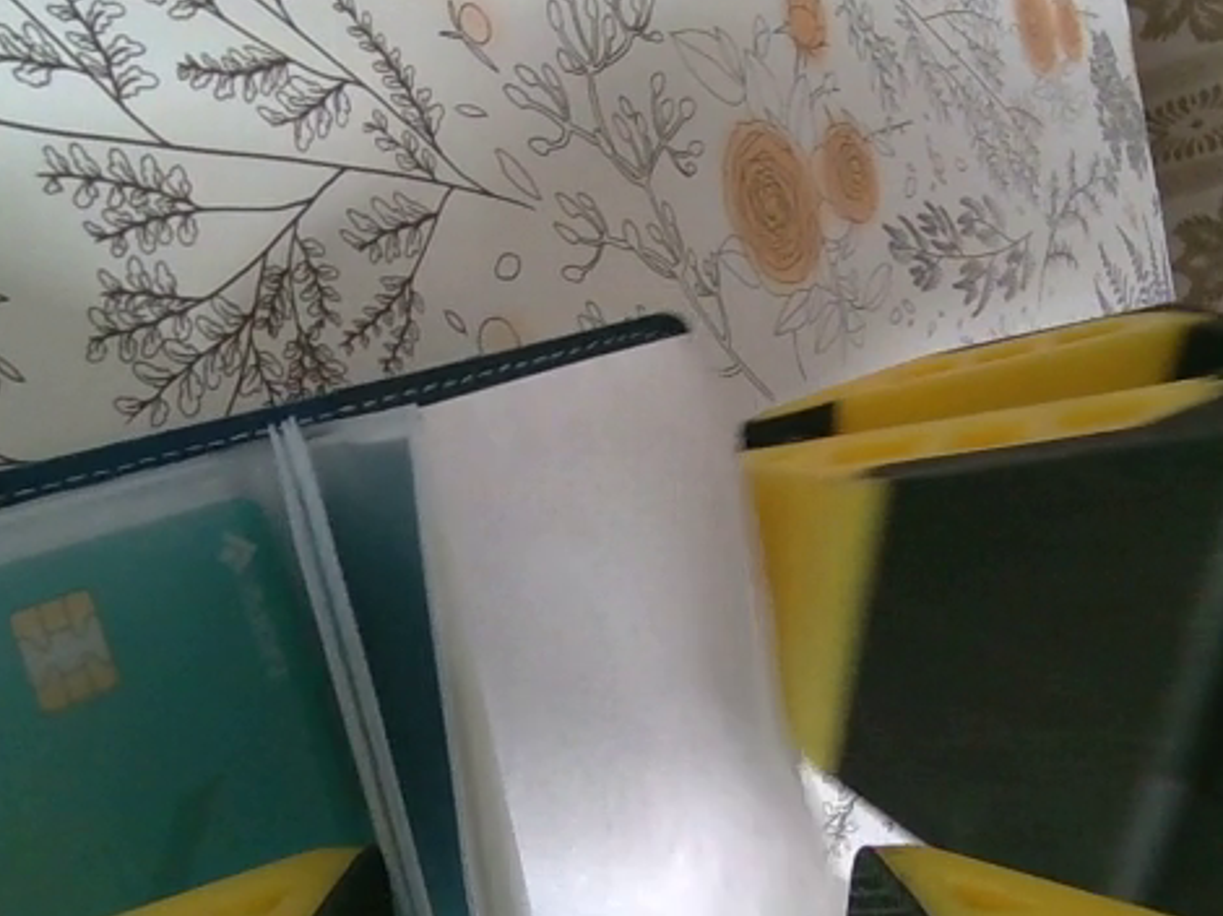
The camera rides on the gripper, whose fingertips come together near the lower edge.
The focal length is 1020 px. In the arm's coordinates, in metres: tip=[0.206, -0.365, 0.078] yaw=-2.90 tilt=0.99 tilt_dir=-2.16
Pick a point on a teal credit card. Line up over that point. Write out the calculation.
Teal credit card: pixel (22, 729)
Spot straight below the gripper: (276, 830)
Gap right in the image ≈ -0.037 m
Gap up in the image ≈ 0.015 m
Image right, in the arm's axes = (cos(yaw), sin(yaw)) = (cos(-2.90), sin(-2.90)) = (-0.971, -0.239)
Image up, in the arm's axes = (-sin(yaw), cos(yaw)) = (0.239, -0.971)
Move = gap right × image right + gap up × image up = -0.037 × (-0.971, -0.239) + 0.015 × (0.239, -0.971) = (0.040, -0.006) m
Goal = tip + move = (0.206, -0.365) + (0.040, -0.006) = (0.246, -0.371) m
Length of the move = √(0.040² + (-0.006)²) = 0.040 m
Lined up already (within 0.02 m)? 0.040 ≥ 0.02, so no
